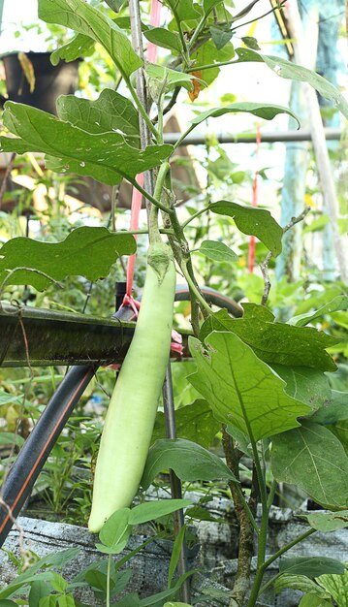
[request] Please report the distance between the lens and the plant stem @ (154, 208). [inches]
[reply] 36.6 inches
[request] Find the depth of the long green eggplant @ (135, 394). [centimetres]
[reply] 86.9 centimetres
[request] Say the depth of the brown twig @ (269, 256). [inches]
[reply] 43.5 inches
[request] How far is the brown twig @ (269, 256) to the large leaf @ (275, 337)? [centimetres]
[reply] 17.5 centimetres
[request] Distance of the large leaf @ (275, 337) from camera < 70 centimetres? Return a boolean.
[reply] false
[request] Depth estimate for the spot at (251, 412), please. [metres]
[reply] 0.891 metres
